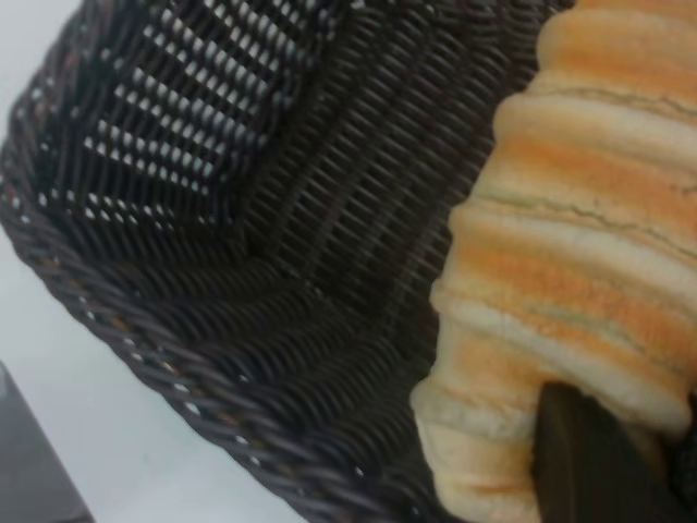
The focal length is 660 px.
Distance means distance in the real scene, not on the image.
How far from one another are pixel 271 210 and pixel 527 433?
191 mm

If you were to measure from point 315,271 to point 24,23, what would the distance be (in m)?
0.253

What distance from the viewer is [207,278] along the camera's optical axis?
0.799 feet

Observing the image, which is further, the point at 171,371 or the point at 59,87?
the point at 59,87

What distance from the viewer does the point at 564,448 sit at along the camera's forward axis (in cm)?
10.2

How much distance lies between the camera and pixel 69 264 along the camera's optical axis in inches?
7.86

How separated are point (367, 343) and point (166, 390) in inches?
3.73

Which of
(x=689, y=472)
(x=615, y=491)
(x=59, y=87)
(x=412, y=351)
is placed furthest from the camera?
(x=412, y=351)

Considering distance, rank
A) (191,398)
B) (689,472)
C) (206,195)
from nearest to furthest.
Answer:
(689,472), (191,398), (206,195)

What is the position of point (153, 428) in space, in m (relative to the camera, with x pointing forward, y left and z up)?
(0.296, 0.084, -0.072)

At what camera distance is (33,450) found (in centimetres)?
31.3

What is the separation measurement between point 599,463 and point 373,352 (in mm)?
158

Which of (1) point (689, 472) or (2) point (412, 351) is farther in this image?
(2) point (412, 351)

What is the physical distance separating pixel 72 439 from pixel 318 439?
0.592 feet

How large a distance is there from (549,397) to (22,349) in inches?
11.48

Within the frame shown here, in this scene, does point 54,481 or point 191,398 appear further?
point 54,481

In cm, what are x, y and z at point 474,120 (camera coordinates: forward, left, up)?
(26.9, -5.3, 5.9)

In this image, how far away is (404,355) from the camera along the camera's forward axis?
0.841 feet

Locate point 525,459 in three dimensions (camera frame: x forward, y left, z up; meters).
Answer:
(0.119, -0.033, -0.034)

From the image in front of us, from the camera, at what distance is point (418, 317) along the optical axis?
0.849 feet

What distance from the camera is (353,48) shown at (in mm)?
295

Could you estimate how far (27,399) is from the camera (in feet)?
1.060

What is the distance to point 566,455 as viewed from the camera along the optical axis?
0.326 feet
